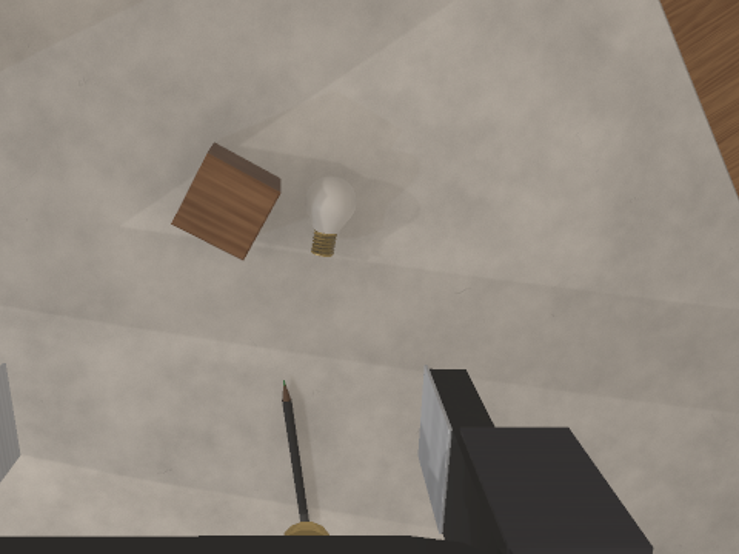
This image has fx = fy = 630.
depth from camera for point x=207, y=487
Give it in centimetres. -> Around 52.2 centimetres.
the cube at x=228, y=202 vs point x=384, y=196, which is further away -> Point x=384, y=196.
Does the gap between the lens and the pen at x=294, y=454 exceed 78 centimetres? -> No.
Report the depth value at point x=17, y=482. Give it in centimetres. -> Around 49.6 centimetres.
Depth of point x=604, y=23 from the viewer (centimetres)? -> Around 44.2 centimetres.
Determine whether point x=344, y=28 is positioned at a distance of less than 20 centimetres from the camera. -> No.
